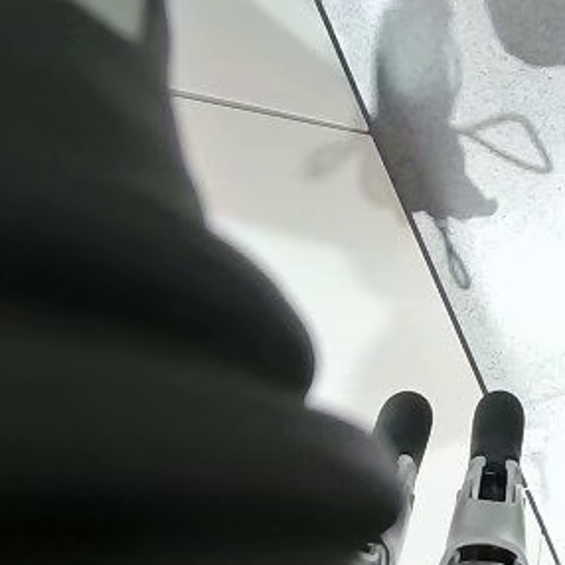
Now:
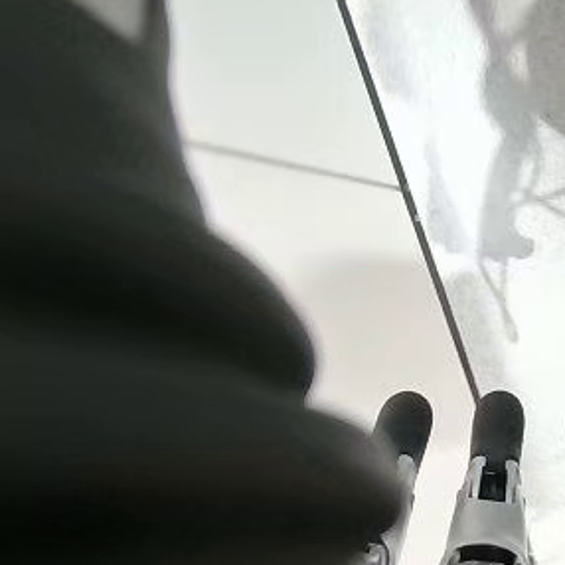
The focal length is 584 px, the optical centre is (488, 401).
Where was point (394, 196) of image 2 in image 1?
[364, 142]
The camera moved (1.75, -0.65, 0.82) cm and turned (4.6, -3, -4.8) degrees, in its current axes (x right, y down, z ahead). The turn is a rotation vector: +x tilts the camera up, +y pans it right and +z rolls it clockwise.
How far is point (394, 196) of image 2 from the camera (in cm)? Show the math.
Same point in image 1: (364, 142)
Lens distortion: small
Corrected for the turn = (364, 142) rotated by (-4.6, 3, 4.8) degrees = (418, 190)
Parallax in x = 418 - 394 = 24 px
Pixels from centre = 418 - 488 = -70 px
Depth = (focal length * move right - pixels from centre * move ahead) / parallax = (584 * 1.75 - (-70) * 0.82) / 24 = (1022 - (-57.4)) / 24 = 1079.4 / 24 = 45.0 cm
